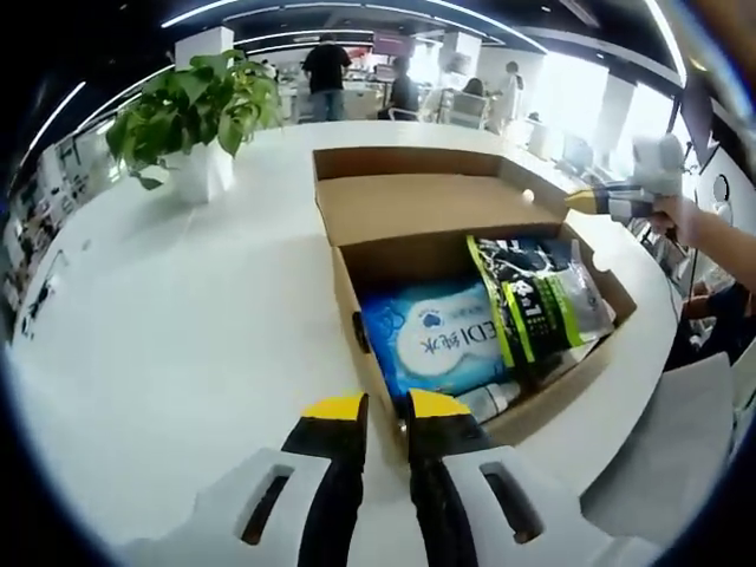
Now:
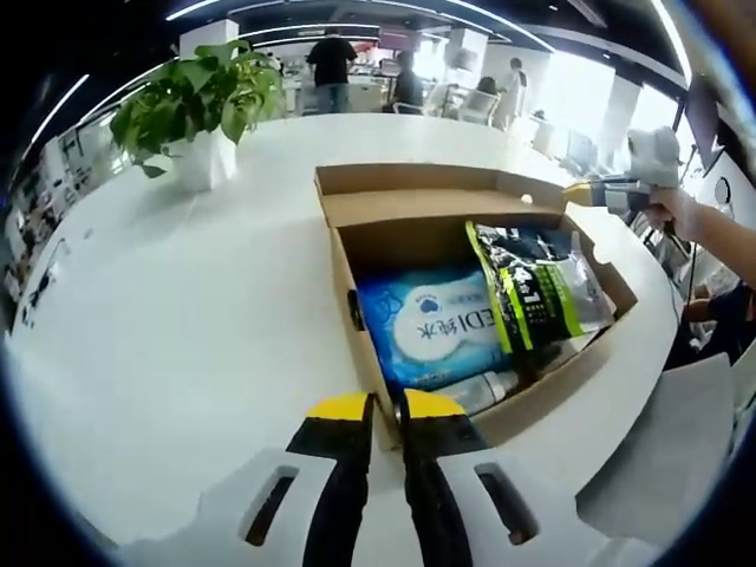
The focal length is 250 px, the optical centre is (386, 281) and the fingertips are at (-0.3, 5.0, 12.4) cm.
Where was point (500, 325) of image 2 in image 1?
[502, 338]
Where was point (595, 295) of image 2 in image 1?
[595, 304]
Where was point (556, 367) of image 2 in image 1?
[557, 377]
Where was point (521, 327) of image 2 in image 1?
[523, 340]
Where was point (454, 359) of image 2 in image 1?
[456, 373]
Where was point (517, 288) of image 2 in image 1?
[519, 302]
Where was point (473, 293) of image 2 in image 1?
[474, 306]
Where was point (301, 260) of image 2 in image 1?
[302, 276]
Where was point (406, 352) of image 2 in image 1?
[410, 367]
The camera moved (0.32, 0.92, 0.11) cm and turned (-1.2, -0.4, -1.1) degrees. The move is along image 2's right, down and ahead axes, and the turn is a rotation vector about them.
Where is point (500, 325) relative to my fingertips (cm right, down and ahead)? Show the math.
Match in image 1: (502, 338)
Lens distortion: too large to triangulate
Depth by eye ≈ 16.5 cm
Right of the camera ≈ 8.2 cm
Down from the camera ≈ 3.1 cm
Offset = (right, down, depth) − fingertips = (8.2, 3.1, 16.5) − (-0.3, 5.0, 12.4) = (8.5, -1.9, 4.1) cm
If I closed now, would that point be between the fingertips? no
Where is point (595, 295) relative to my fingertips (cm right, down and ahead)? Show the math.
Match in image 1: (595, 304)
Lens distortion: too large to triangulate
Depth by eye ≈ 18.9 cm
Right of the camera ≈ 21.4 cm
Down from the camera ≈ 1.5 cm
Offset = (right, down, depth) − fingertips = (21.4, 1.5, 18.9) − (-0.3, 5.0, 12.4) = (21.7, -3.5, 6.5) cm
If I closed now, would that point be between the fingertips? no
